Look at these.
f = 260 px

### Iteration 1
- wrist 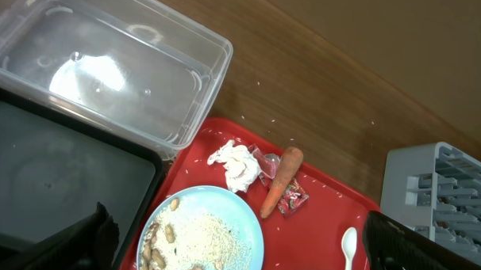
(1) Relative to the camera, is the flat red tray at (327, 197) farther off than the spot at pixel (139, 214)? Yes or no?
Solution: Yes
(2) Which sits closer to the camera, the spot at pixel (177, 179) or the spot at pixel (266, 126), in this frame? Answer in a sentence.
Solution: The spot at pixel (177, 179) is nearer.
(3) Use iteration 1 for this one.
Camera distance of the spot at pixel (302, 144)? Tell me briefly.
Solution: Estimated at 50.0 cm.
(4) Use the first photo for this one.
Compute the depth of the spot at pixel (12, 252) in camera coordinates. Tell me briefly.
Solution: About 31.9 cm from the camera.

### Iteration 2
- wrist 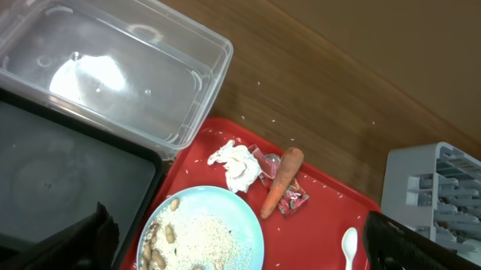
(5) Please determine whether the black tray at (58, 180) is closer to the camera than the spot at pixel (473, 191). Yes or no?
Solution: Yes
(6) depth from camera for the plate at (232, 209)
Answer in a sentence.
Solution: The depth is 41.1 cm.
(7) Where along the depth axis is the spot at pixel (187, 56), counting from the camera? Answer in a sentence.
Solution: The depth is 45.5 cm.

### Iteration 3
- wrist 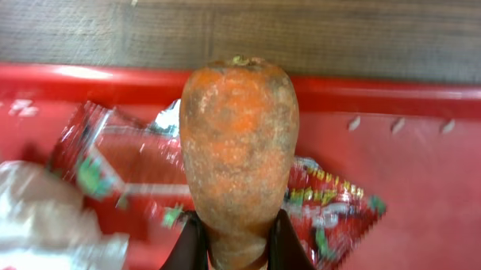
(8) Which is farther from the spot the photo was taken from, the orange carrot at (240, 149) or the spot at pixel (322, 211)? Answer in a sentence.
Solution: The spot at pixel (322, 211) is more distant.
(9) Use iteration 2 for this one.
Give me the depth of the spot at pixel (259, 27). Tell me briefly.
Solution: 54.4 cm from the camera.
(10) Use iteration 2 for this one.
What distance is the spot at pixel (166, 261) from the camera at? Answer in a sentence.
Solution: I'd estimate 36.2 cm.
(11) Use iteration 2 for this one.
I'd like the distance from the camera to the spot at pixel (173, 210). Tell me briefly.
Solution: 38.3 cm.
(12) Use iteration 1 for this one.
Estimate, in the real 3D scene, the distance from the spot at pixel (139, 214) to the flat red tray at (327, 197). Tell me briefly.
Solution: Estimated: 32.8 cm.
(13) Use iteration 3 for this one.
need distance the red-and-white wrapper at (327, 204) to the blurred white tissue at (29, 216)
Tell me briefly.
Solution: 11.1 cm
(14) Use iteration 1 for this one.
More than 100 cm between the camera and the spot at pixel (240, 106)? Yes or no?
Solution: No
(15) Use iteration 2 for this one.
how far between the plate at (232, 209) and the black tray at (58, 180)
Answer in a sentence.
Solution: I get 25.2 cm.
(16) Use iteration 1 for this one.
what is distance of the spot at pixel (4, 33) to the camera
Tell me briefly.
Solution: About 38.5 cm from the camera.
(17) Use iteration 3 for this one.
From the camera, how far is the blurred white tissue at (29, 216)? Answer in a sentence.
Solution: The blurred white tissue at (29, 216) sits about 7.7 cm away.
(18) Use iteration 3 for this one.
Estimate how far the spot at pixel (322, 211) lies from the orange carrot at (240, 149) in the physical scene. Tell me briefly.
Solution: roughly 7.1 cm
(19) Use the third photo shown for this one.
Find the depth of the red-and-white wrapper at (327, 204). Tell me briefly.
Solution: 11.7 cm, roughly.
